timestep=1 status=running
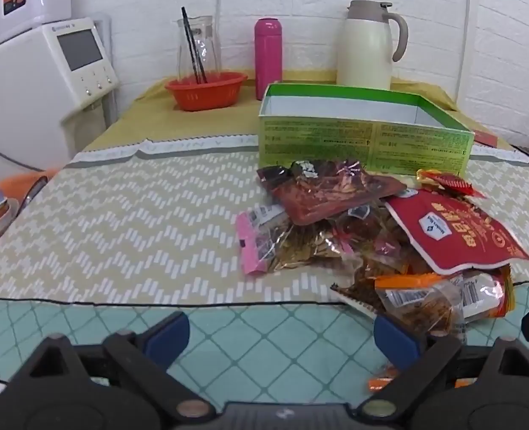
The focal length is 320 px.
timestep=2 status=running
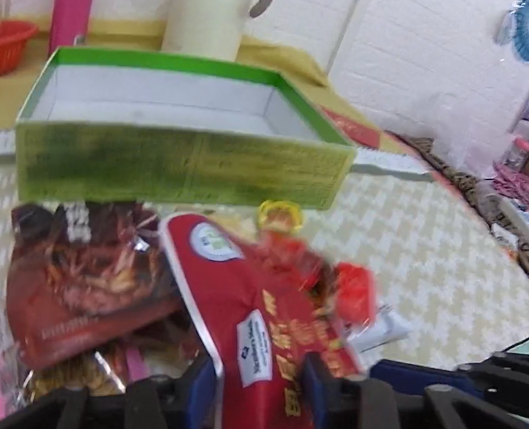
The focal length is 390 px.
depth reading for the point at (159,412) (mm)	77
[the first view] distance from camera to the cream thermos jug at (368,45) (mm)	608
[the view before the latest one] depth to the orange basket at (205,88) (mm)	602
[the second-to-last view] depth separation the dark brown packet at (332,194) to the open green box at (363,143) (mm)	98
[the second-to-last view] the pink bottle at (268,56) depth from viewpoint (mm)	655
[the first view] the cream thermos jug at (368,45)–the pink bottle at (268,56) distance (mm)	223
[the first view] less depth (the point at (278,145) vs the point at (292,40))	point at (278,145)
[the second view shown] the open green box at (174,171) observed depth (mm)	293
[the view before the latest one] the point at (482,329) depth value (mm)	180
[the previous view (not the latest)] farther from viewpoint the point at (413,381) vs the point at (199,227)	point at (199,227)
